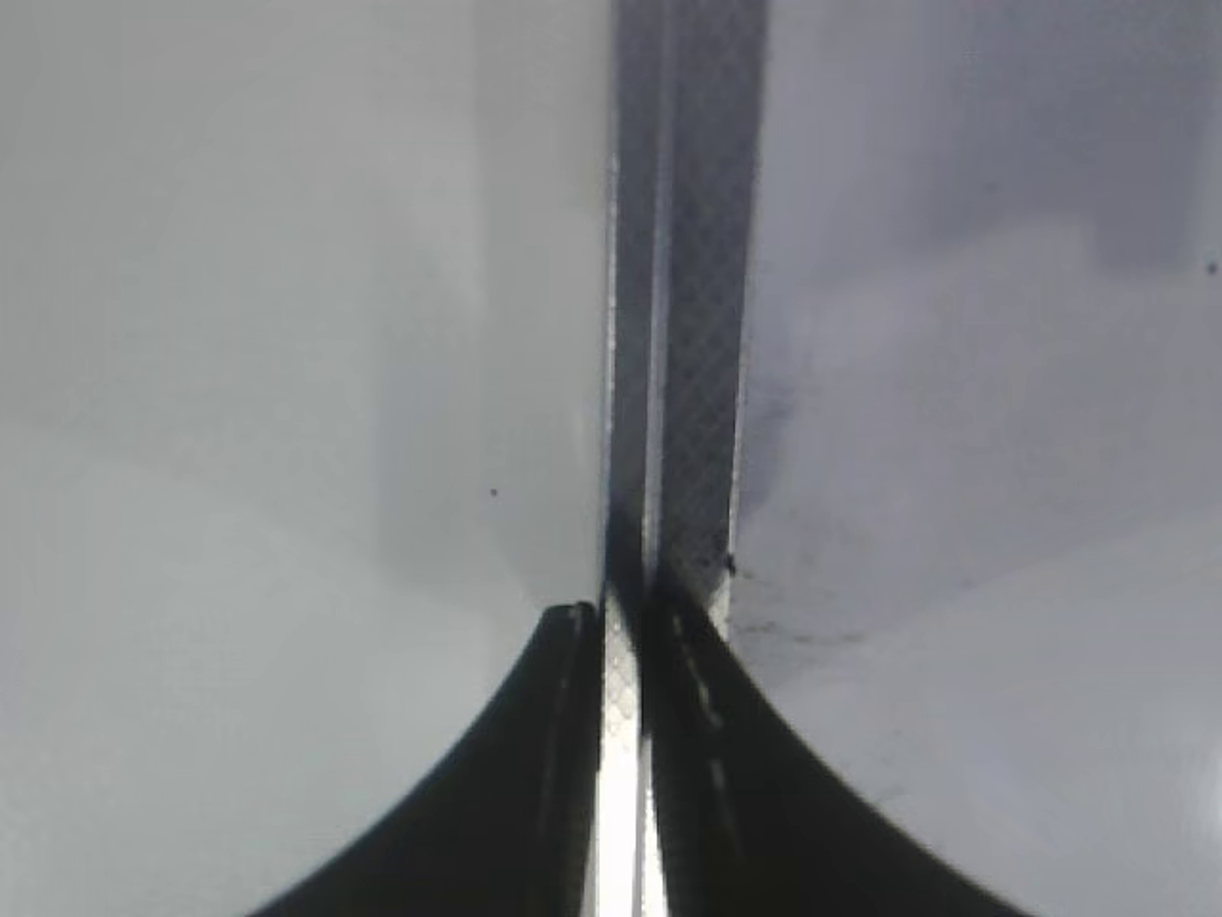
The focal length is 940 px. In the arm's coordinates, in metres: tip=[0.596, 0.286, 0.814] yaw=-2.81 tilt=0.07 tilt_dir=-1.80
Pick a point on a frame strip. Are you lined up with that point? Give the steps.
Frame strip: at (621, 619)
Going straight down, the gripper lands at: (628, 658)
Offset right in the image ≈ -0.001 m
Offset up in the image ≈ 0.004 m
Image right, in the arm's axes = (cos(yaw), sin(yaw)) = (cos(-2.81), sin(-2.81)) = (-0.946, -0.326)
Image up, in the arm's axes = (-sin(yaw), cos(yaw)) = (0.326, -0.946)
Move = offset right · image right + offset up · image up = -0.001 · (-0.946, -0.326) + 0.004 · (0.326, -0.946) = (0.002, -0.003) m
Goal = tip + move = (0.596, 0.286) + (0.002, -0.003) = (0.598, 0.283) m
Distance to move = √(0.002² + (-0.003)²) = 0.004 m
Lined up (within 0.02 m)? 0.004 < 0.02, so yes
